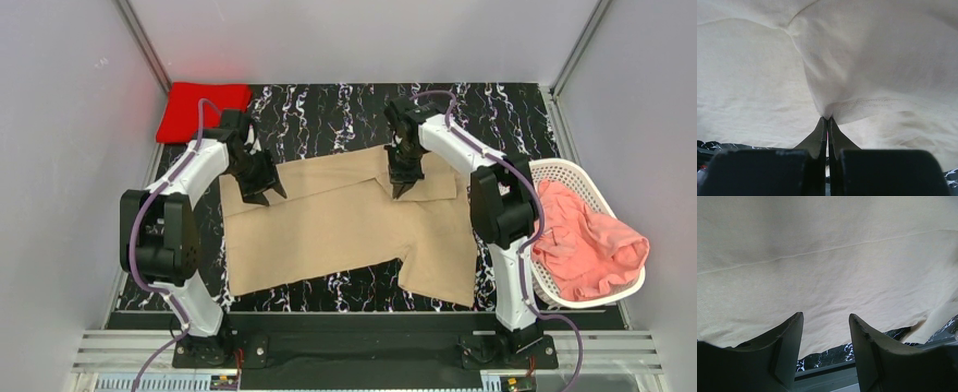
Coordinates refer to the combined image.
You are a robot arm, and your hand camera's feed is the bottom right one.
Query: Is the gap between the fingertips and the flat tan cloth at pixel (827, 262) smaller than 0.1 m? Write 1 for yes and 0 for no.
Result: 1
